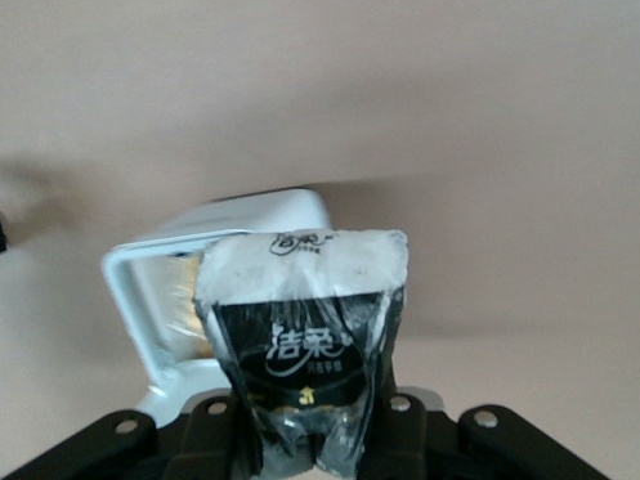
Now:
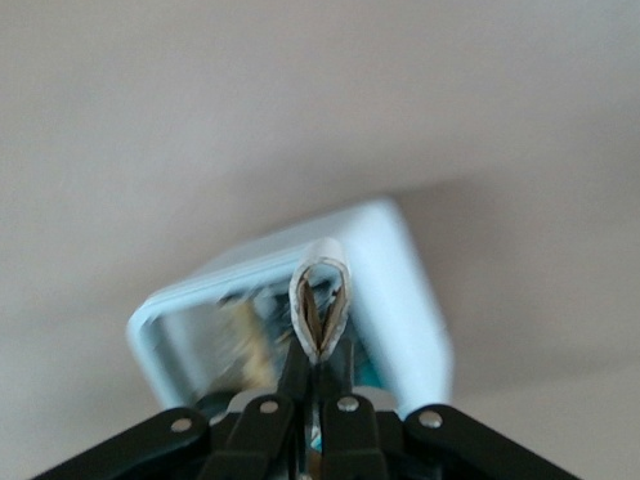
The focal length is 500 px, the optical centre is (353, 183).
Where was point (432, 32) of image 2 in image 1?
[364, 63]
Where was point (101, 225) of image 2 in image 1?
[90, 174]
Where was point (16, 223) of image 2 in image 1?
[19, 161]
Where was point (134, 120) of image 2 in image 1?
[123, 93]
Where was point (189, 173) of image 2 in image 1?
[165, 143]
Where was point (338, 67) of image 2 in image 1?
[289, 78]
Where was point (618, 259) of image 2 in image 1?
[487, 259]
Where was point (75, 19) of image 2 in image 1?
[79, 2]
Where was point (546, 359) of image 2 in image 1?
[426, 325]
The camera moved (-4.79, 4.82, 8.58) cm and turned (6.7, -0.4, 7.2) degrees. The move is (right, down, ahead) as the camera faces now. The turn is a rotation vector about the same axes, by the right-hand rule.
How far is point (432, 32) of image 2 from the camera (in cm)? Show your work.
Same point in image 1: (364, 63)
Lens distortion: small
With the camera's turn undone = (364, 63) rotated by (-6.7, 0.4, -7.2) degrees = (356, 123)
Shift in y = 123 − 32 = 91 px
Pixels from centre = 123 − 183 = -60 px
Depth = (focal length × move down − pixels from centre × move ahead) ÷ shift = (500 × 4.82 − (-60) × 8.58) ÷ 91 = (2410 − (-514.8)) ÷ 91 = 2924.8 ÷ 91 = 32.1 cm
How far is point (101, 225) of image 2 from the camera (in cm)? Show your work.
Same point in image 1: (90, 174)
Lens distortion: small
With the camera's turn undone = (90, 174) rotated by (-6.7, 0.4, -7.2) degrees = (97, 265)
Shift in y = 265 − 225 = 40 px
Pixels from centre = 265 − 183 = 82 px
Depth = (focal length × move down − pixels from centre × move ahead) ÷ shift = (500 × 4.82 − 82 × 8.58) ÷ 40 = (2410 − 703.56) ÷ 40 = 1706.44 ÷ 40 = 42.7 cm
